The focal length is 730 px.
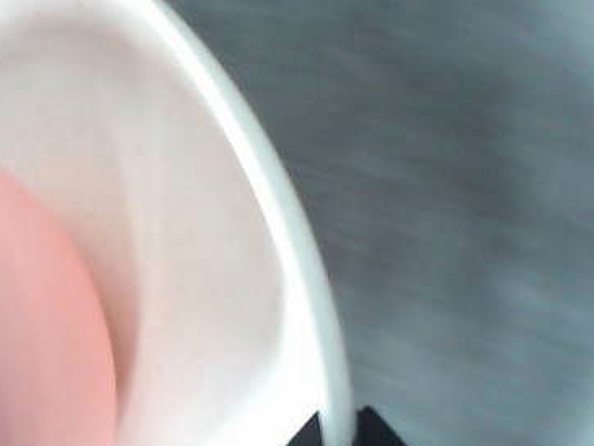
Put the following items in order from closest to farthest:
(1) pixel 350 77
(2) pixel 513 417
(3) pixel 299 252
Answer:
(3) pixel 299 252 < (2) pixel 513 417 < (1) pixel 350 77

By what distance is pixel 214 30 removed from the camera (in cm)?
21.0

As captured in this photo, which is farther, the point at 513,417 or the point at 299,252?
the point at 513,417

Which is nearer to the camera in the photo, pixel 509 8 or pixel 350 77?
pixel 509 8

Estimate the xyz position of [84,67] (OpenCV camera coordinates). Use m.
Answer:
(-0.048, -0.035, 0.174)

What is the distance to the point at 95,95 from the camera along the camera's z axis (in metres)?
0.173

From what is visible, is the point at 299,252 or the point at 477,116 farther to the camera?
the point at 477,116

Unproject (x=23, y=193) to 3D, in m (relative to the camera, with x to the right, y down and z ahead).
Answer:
(-0.061, -0.006, 0.169)

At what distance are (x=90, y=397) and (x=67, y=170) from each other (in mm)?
58

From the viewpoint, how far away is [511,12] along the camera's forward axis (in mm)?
164

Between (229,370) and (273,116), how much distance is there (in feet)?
0.245

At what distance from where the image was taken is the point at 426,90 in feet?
0.572

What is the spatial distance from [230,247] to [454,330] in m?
0.057

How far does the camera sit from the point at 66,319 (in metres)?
0.152

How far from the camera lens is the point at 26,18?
17.8 centimetres

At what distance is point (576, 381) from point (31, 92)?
0.472 ft

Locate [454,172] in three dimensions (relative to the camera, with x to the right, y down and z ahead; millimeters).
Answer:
(37, -12, 170)

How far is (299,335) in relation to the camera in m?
0.140

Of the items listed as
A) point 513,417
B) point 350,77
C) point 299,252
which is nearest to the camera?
point 299,252

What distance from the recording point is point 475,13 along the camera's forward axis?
0.168 m

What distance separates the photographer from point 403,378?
0.176m

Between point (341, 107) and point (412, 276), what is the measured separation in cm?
4.7
